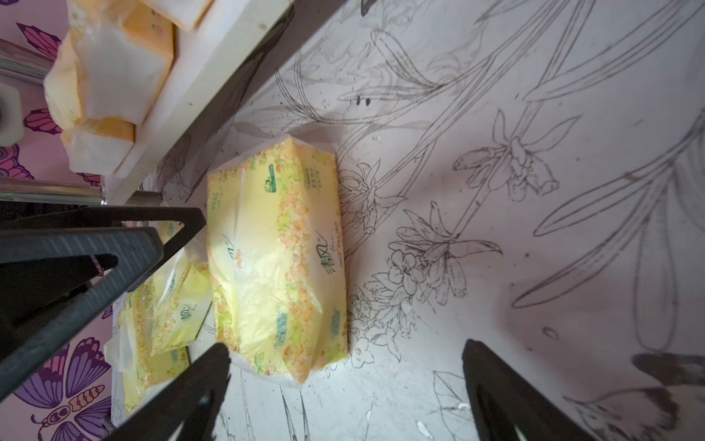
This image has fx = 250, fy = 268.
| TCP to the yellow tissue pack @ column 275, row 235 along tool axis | 55 mm. |
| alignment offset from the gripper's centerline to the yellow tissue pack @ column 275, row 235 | 40 mm to the left, 18 mm up. |
